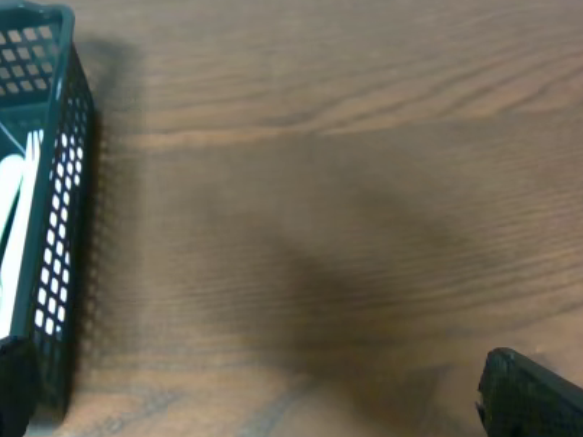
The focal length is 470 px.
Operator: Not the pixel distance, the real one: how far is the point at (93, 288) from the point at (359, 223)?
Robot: 18.6 cm
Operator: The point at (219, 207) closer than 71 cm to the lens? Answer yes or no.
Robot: yes
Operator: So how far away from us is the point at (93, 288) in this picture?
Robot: 30.7 cm
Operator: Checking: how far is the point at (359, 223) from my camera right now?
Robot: 32.9 cm
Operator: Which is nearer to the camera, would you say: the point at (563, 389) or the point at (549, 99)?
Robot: the point at (563, 389)
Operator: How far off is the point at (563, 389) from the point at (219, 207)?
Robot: 27.8 cm
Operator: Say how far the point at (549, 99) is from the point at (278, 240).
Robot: 24.5 cm
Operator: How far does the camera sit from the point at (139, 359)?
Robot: 28.5 cm
